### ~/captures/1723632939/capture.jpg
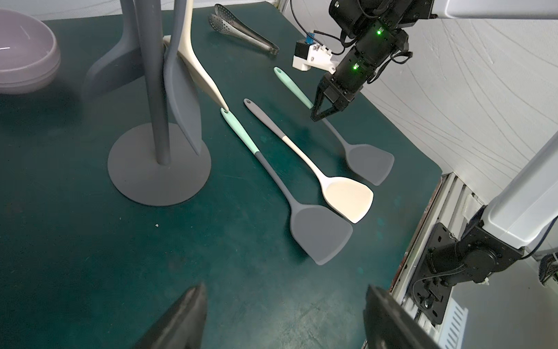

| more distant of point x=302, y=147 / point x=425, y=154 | point x=425, y=154 |
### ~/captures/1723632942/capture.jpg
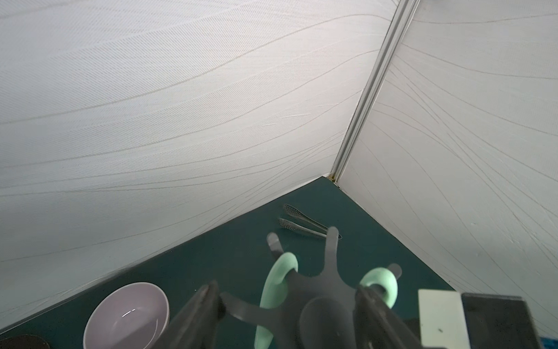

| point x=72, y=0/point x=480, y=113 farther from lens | point x=480, y=113 |
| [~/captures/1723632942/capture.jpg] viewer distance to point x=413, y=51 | 22 inches |
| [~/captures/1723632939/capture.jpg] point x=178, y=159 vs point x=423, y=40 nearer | point x=178, y=159 |
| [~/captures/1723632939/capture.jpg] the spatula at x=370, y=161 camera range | 19 inches |
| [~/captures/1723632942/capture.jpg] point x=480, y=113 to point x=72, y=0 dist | 27 inches |
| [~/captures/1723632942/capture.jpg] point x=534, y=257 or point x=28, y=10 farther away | point x=534, y=257 |
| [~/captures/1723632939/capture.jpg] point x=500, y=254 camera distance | 13 inches |
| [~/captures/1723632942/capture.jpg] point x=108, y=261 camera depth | 18 inches |
